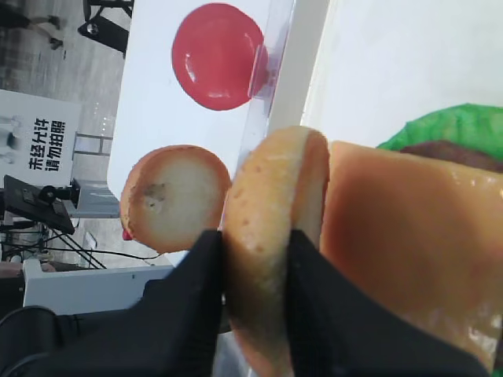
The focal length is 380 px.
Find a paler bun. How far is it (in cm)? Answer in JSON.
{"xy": [177, 186], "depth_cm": 31.3}
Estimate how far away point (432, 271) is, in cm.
14.5
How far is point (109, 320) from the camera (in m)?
0.420
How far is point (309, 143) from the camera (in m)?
0.131
